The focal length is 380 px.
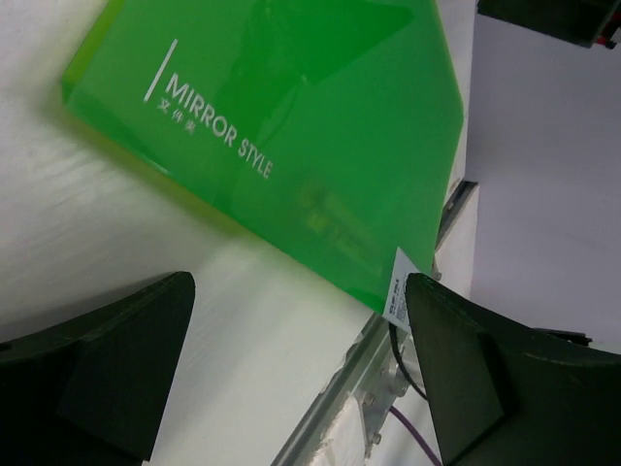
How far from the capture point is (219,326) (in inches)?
6.73

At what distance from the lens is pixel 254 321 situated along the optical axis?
192mm

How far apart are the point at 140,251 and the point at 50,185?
0.04 metres

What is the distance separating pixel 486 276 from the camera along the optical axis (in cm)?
64.9

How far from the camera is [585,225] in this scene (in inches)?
20.52

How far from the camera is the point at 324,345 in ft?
0.87

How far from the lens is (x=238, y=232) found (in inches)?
6.65

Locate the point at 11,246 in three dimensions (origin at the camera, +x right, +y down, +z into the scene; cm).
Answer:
(-7.9, 0.2, 9.8)

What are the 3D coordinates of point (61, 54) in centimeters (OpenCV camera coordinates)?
(-6.7, -4.9, 9.9)

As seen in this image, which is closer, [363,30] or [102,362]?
[102,362]

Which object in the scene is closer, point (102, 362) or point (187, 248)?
point (102, 362)

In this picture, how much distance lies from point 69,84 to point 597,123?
54.9cm

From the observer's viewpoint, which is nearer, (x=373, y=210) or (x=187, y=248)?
(x=187, y=248)

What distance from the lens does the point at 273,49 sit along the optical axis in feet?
0.49

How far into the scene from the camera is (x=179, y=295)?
136 mm

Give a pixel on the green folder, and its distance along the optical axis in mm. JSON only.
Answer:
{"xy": [292, 127], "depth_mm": 167}

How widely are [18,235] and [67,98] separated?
38 mm

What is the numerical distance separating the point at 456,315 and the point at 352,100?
14.8cm
